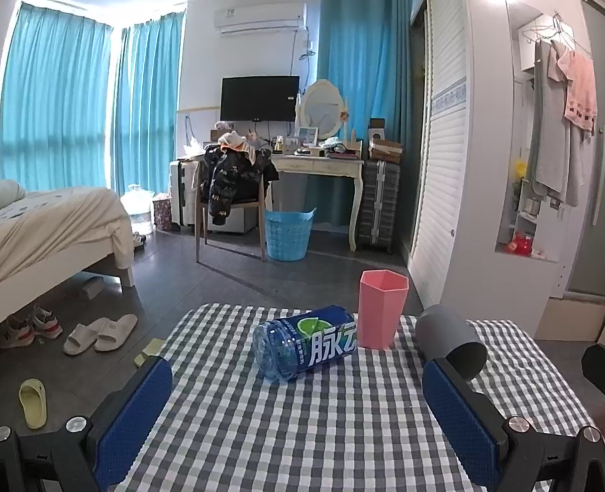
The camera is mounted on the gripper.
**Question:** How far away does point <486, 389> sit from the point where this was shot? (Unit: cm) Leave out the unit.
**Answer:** 31.0

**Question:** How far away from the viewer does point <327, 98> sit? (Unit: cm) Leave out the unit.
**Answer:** 241.6

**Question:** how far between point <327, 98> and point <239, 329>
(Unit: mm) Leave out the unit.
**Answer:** 2449

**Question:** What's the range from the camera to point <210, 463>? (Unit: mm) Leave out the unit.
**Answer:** 210

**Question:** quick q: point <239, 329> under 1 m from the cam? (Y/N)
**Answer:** Y

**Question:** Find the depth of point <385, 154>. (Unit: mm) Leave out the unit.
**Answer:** 2207

